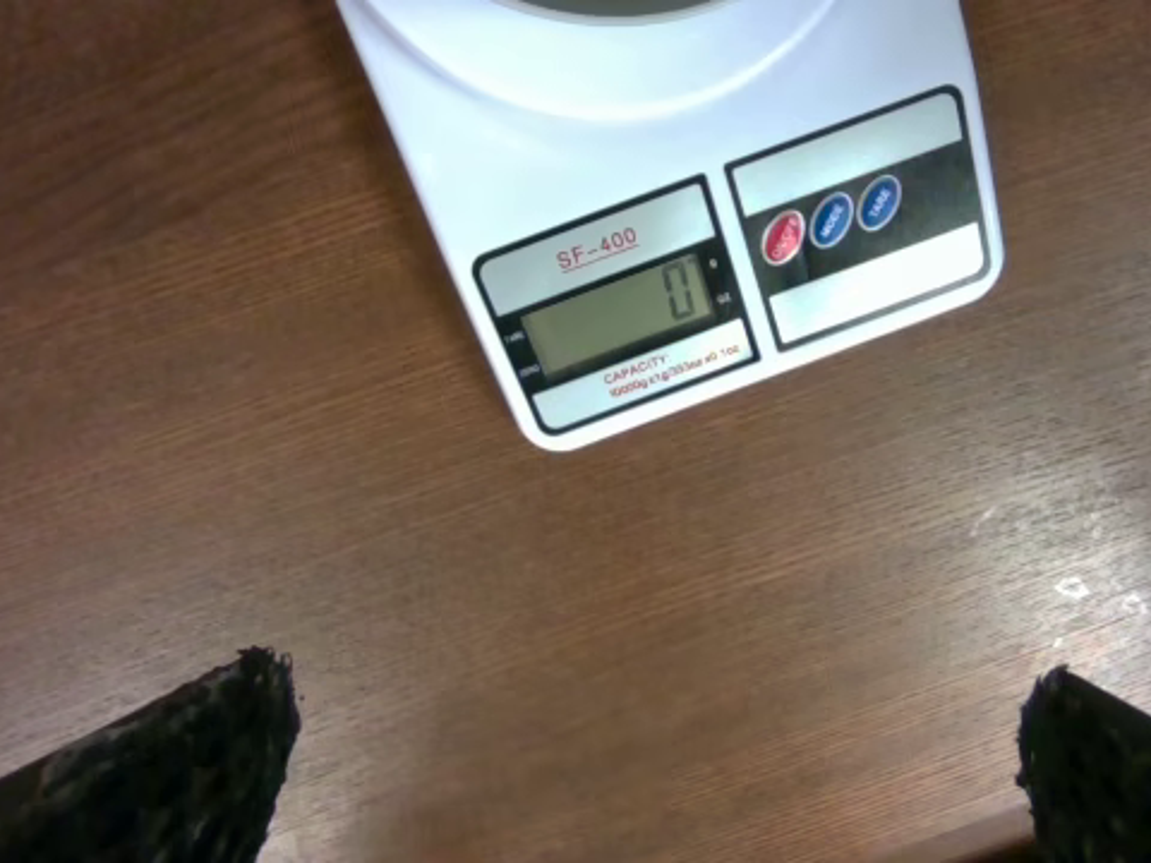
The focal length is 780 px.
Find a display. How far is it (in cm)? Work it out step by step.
Position in the image: (648, 303)
Opposite edges: (533, 346), (704, 282)
Apparent size = sqrt((704 - 533)**2 + (346 - 282)**2) = 183 px
Actual size ~ 5.2 cm
Depth = focal length * actual size / apparent size = 780 * 5.2 / 183 = 22.2 cm
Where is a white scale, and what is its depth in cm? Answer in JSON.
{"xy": [701, 166], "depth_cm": 21.0}
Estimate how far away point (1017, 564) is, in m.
0.27
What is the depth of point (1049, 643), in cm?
28.2
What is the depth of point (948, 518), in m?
0.27
